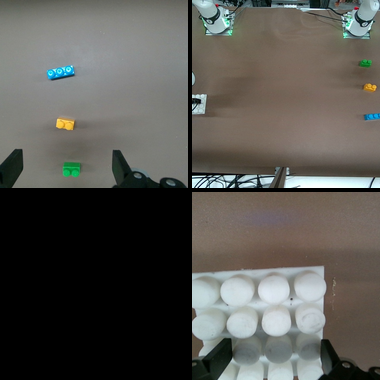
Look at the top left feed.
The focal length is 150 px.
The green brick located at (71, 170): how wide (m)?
0.06m.

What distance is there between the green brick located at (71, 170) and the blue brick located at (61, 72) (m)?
0.35m.

